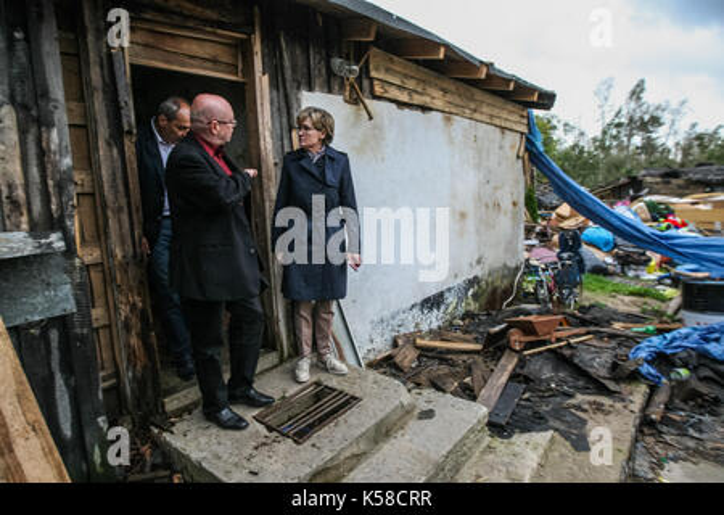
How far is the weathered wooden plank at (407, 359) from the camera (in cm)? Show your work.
Edges: (405, 343), (405, 372)
Real size ≈ 33.3 cm
Apparent size = 372 - 343 = 29 px
Focal length ≈ 410 px
Depth = focal length × real size / apparent size = 410 × 33.3 / 29 = 470.8 cm
